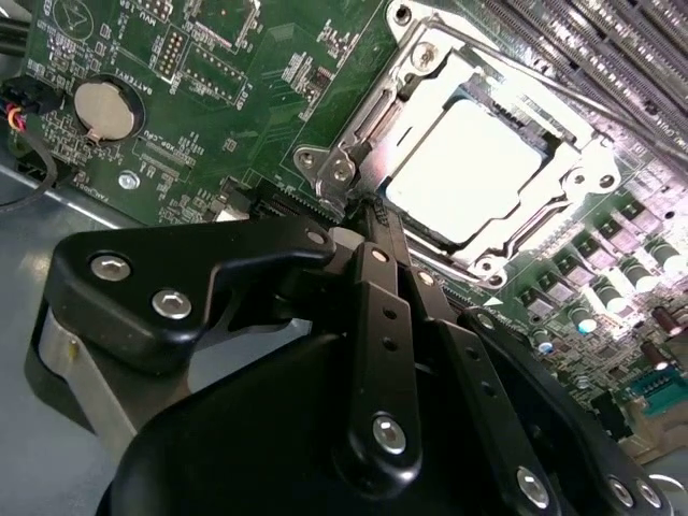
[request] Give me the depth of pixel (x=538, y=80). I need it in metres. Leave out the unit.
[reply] 0.136
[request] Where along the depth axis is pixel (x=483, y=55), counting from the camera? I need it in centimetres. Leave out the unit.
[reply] 13.1
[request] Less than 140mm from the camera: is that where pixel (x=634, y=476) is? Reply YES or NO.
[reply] YES.
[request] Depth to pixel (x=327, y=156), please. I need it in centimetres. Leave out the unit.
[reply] 15.4
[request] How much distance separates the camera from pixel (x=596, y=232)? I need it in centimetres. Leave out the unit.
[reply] 16.8
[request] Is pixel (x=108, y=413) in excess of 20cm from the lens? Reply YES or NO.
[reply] NO.
